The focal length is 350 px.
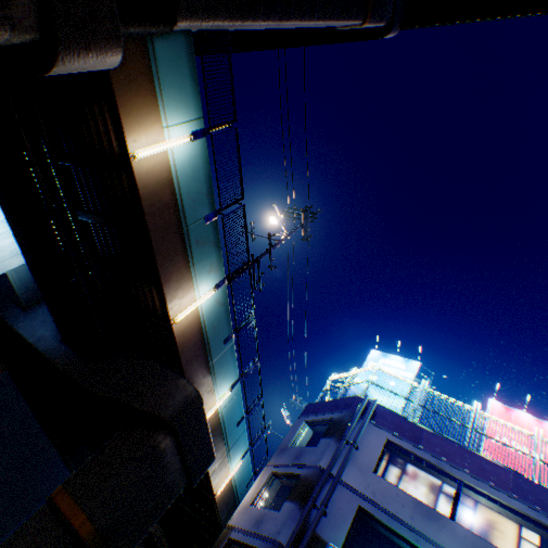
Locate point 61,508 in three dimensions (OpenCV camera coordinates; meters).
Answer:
(-5.62, 6.11, 9.17)

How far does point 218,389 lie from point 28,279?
9.78 m

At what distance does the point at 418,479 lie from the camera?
48.8 ft

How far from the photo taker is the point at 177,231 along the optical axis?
9630 mm

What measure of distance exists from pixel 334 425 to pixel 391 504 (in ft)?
11.4

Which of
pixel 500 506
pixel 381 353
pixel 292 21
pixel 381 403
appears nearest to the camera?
pixel 292 21

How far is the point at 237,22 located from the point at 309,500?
50.8 ft

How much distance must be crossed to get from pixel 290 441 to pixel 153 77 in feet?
54.4

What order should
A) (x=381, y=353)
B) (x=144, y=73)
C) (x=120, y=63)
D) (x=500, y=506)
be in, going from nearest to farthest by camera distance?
1. (x=120, y=63)
2. (x=144, y=73)
3. (x=500, y=506)
4. (x=381, y=353)

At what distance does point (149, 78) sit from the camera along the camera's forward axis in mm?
7470

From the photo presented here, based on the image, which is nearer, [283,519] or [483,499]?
[283,519]

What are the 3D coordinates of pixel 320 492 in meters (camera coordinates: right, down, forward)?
(1.64, 8.08, 13.87)

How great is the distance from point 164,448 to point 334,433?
7.83m

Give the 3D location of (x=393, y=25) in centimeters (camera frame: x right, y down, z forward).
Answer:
(572, -1208, 1646)

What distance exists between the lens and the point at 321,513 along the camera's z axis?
1299cm

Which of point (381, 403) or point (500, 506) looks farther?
point (381, 403)

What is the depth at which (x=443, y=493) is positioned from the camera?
1445 centimetres

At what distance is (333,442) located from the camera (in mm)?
15431

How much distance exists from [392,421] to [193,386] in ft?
30.8

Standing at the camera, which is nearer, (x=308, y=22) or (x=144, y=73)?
(x=144, y=73)

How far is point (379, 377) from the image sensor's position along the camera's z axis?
65.7 ft

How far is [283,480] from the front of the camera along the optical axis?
53.3ft

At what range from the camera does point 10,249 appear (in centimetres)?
1369
